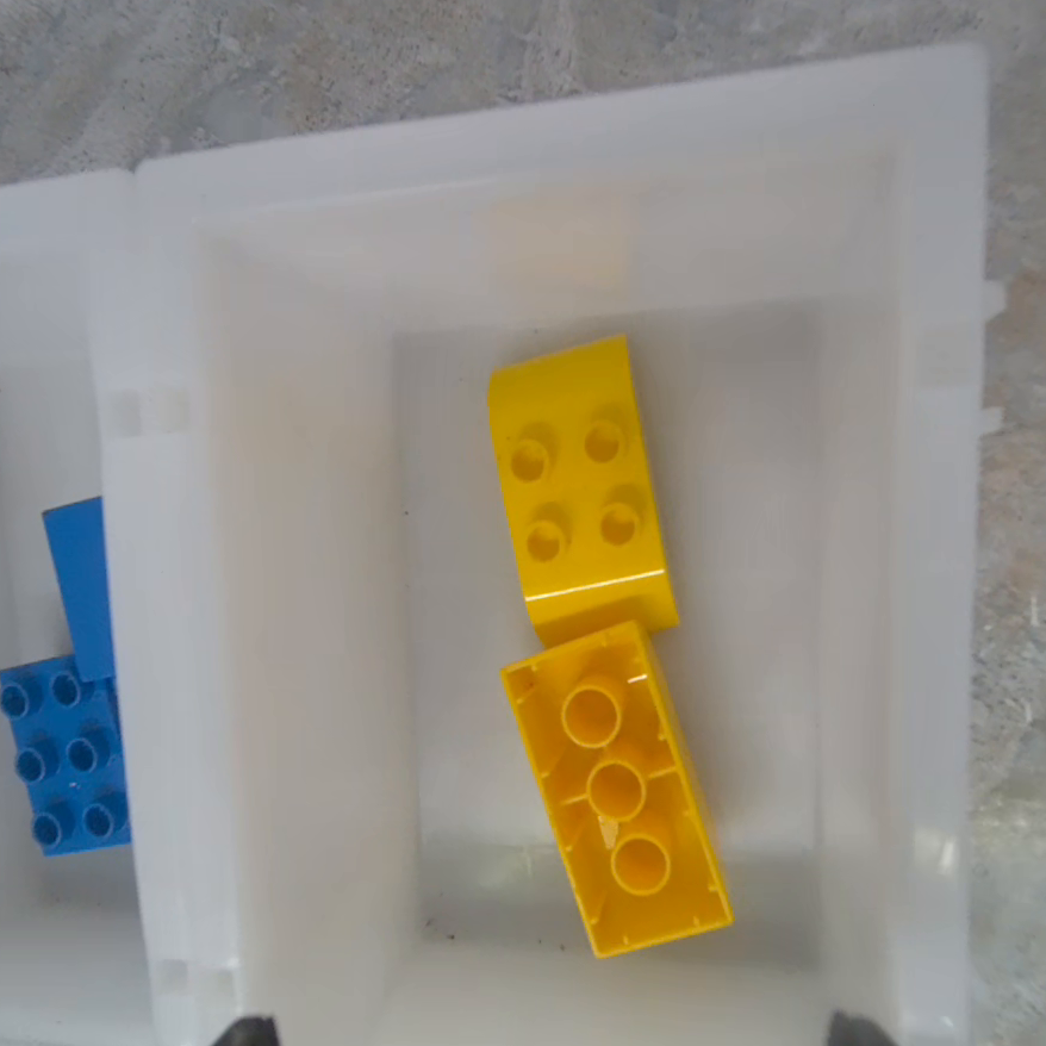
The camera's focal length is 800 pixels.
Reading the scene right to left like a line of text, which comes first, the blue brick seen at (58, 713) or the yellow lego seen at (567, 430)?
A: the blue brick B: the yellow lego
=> B: the yellow lego
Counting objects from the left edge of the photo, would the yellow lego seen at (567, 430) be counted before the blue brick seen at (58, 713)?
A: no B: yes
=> A: no
